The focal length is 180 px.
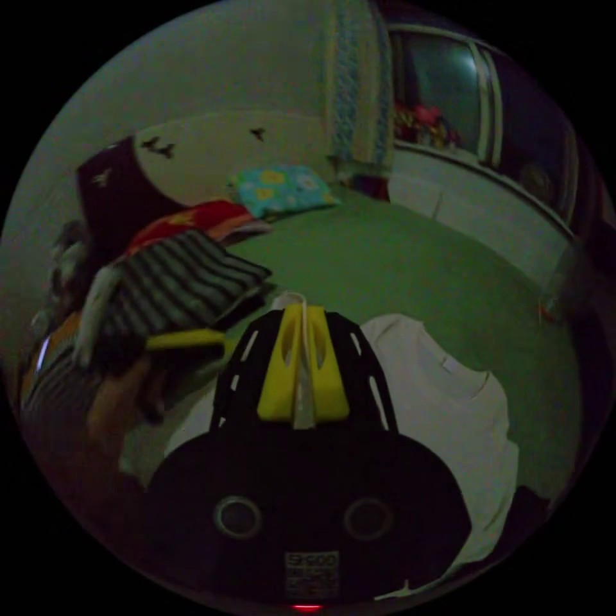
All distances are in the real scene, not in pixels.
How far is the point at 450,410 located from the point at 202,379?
450 millimetres

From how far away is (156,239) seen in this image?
0.490 m

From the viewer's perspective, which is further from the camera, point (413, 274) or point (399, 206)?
point (399, 206)

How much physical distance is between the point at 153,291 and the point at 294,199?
2.555 ft

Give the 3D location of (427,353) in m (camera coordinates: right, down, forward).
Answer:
(0.237, 0.081, 0.310)

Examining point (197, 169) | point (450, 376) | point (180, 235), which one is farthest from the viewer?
point (197, 169)

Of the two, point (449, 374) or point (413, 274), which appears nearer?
point (449, 374)

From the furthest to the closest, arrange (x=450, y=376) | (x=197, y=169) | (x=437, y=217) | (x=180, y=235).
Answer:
(x=437, y=217) > (x=197, y=169) > (x=180, y=235) > (x=450, y=376)

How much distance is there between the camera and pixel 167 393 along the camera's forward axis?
0.262 m

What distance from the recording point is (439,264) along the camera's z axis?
55.0 cm

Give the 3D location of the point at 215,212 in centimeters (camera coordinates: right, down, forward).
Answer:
(-40.6, -43.2, 64.9)

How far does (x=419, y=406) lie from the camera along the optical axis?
24.5 cm

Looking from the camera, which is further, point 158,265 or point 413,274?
point 413,274

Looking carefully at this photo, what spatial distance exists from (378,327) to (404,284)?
193 millimetres

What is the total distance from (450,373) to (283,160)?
1390 millimetres

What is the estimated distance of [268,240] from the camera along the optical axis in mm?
646

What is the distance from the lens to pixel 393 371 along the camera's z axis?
11.51 inches

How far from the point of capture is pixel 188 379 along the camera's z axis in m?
0.284

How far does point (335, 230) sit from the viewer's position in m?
0.707

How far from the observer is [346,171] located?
4.017 feet

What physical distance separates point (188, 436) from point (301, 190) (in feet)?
3.516

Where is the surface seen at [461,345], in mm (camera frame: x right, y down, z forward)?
(345, 73, 318)

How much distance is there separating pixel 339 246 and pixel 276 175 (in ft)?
1.976
